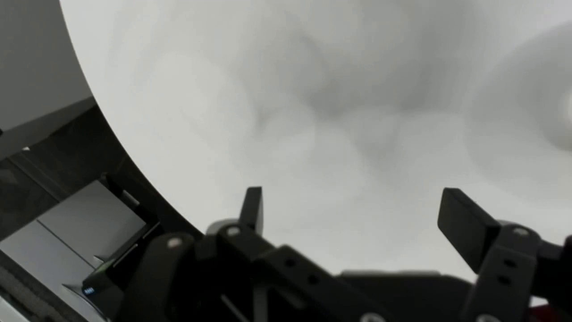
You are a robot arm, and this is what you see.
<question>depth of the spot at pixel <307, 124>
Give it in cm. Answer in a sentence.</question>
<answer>Measured from the camera, the spot at pixel <307, 124> is 30.2 cm away.</answer>
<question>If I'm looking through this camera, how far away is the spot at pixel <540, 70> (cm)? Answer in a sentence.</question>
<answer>Along the camera's viewing axis, the spot at pixel <540, 70> is 22.4 cm out.</answer>
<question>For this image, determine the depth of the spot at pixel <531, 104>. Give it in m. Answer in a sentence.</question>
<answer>The camera sees the spot at pixel <531, 104> at a depth of 0.236 m.</answer>
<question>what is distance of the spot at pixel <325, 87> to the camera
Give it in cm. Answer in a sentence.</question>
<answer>The spot at pixel <325, 87> appears at a camera distance of 27.9 cm.</answer>
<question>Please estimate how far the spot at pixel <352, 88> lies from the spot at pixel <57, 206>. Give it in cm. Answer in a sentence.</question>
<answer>The spot at pixel <352, 88> and the spot at pixel <57, 206> are 154.3 cm apart.</answer>
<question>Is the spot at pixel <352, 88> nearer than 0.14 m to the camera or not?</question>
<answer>no</answer>
